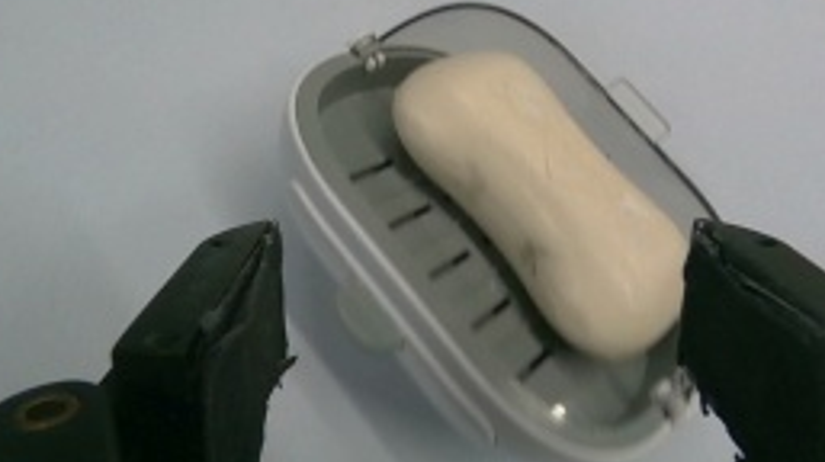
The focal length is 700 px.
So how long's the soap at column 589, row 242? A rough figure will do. It's 4 in long.
